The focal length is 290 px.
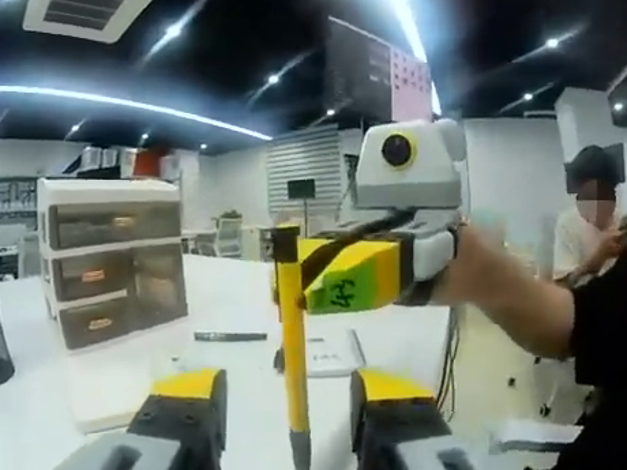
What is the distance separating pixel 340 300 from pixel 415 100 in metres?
1.182

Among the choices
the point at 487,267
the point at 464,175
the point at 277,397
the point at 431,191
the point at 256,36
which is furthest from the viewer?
the point at 464,175

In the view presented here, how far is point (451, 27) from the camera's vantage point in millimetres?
2162

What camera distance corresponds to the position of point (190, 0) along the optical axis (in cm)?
168.4

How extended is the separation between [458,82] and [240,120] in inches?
146.94

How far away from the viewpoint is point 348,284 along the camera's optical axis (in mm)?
105

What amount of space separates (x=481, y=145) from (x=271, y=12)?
152.17 inches

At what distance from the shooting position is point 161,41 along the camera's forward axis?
2144mm

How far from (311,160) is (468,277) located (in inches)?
212.17

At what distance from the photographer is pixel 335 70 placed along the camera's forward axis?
0.803 meters

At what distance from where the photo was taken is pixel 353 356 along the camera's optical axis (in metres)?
0.317

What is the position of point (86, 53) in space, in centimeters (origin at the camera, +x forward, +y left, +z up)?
(185.9, 235.4, 194.6)

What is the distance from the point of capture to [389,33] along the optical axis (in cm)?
245.0

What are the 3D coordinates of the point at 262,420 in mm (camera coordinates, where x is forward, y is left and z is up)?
(212, 42, -163)

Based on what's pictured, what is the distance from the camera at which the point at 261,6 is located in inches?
77.60

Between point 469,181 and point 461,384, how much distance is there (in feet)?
12.697

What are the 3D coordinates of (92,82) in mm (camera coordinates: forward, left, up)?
(2421, 2733, 1939)

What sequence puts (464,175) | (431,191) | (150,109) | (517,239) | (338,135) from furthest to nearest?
(338,135)
(464,175)
(517,239)
(150,109)
(431,191)

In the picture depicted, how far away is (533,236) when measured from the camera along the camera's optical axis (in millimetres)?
3683

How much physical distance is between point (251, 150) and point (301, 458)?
6.018 metres

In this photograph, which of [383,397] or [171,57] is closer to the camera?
[383,397]

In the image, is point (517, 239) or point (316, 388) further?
point (517, 239)

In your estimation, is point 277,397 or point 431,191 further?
point 277,397
